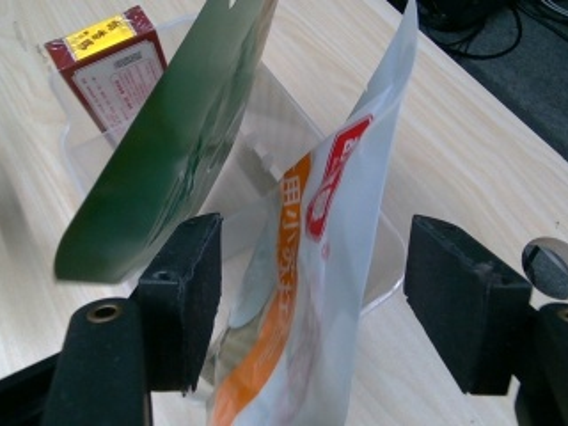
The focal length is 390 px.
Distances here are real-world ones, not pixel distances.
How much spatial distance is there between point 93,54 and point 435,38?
4.584 ft

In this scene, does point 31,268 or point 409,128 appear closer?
point 31,268

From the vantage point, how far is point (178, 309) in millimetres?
69

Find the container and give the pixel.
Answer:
(73,148)

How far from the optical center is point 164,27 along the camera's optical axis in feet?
0.88

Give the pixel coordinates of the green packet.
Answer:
(167, 151)

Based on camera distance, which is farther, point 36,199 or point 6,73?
point 6,73

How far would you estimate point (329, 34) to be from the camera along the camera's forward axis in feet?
1.29

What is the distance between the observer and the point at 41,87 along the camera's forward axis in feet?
1.18

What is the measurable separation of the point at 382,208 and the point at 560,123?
121.1 centimetres

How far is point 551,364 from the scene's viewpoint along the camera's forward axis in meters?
0.06

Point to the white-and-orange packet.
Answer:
[318,240]

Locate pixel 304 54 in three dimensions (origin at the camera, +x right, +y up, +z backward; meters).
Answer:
(0.020, 0.157, -0.380)

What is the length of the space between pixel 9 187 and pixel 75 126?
10.1 centimetres

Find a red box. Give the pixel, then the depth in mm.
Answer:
(112, 63), 221 mm

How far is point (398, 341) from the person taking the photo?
0.890 feet

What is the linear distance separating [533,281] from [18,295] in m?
0.39

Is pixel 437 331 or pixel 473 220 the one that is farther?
pixel 473 220

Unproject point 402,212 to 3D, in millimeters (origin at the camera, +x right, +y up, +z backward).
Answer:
(95, 1, -313)

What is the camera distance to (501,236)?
0.31 metres

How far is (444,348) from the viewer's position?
0.276ft
